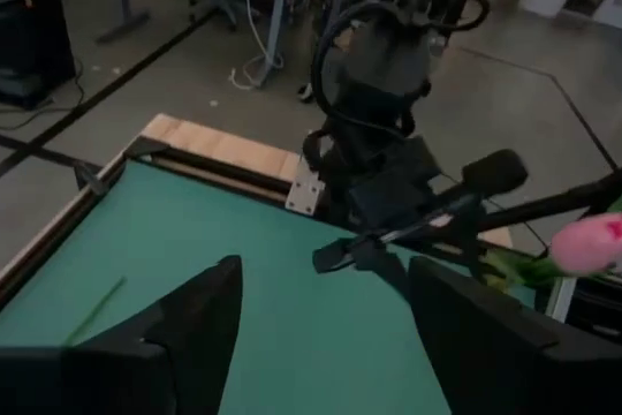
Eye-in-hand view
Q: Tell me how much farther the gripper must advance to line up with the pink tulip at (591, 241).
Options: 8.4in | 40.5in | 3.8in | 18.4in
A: 8.4in
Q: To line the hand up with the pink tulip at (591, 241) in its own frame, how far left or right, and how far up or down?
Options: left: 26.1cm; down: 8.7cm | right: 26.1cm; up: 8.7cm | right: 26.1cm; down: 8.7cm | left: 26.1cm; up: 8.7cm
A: right: 26.1cm; down: 8.7cm
